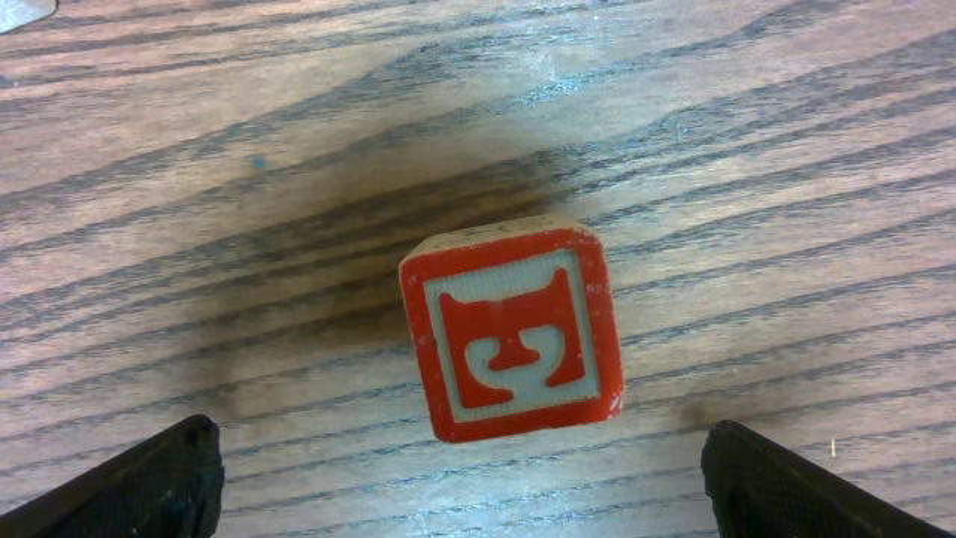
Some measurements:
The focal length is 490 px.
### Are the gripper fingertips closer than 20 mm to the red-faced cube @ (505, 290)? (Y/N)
N

